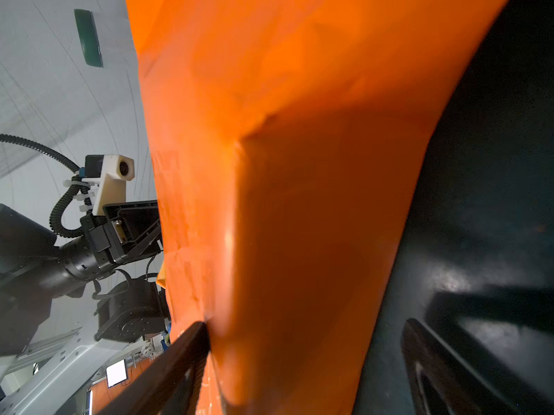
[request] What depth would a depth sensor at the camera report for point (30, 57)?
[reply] 20 inches.
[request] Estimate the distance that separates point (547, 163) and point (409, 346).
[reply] 3 inches.
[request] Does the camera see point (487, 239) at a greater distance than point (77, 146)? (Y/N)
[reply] N.
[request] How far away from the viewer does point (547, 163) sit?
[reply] 2 inches.
